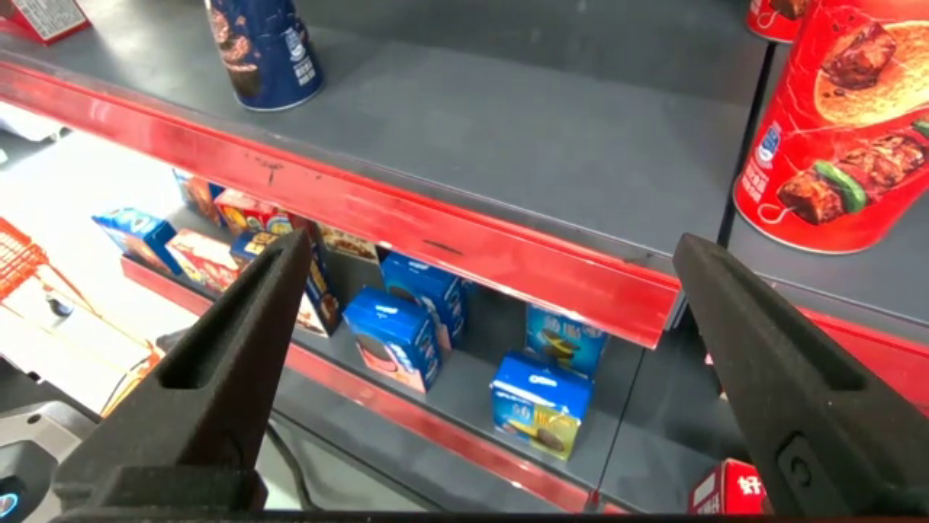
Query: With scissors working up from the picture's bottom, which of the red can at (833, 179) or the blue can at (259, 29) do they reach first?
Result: the red can
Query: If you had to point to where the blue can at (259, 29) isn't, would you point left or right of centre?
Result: right
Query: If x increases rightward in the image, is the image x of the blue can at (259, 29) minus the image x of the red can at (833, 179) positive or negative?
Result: negative
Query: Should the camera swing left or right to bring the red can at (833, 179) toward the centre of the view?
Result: right
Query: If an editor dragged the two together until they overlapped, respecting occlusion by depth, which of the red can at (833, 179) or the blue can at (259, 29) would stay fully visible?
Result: the red can
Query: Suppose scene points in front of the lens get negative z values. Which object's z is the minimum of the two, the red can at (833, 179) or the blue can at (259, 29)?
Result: the blue can
